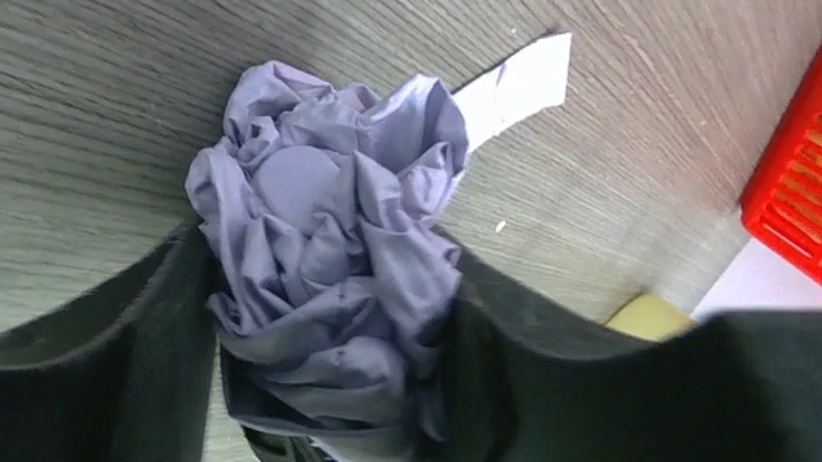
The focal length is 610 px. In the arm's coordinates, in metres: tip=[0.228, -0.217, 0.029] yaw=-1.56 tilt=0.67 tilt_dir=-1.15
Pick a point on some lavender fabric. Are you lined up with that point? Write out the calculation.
Lavender fabric: at (321, 191)
Going straight down, the gripper lands at: (271, 188)
Error right in the image ≈ -0.010 m (as if seen from straight overhead; perspective puts the point's pixel right of the landing spot)
Error up in the image ≈ 0.029 m
Image right, in the arm's axes = (cos(yaw), sin(yaw)) = (cos(-1.56), sin(-1.56)) = (0.011, -1.000)
Image up, in the arm's axes = (-sin(yaw), cos(yaw)) = (1.000, 0.011)
Move = error right * image right + error up * image up = -0.010 * (0.011, -1.000) + 0.029 * (1.000, 0.011) = (0.029, 0.010) m
New position = tip + move = (0.228, -0.217) + (0.029, 0.010) = (0.257, -0.207) m
Length of the move = sqrt(0.029^2 + 0.010^2) = 0.031 m
Lined up (within 0.02 m)? 0.031 >= 0.02, so no
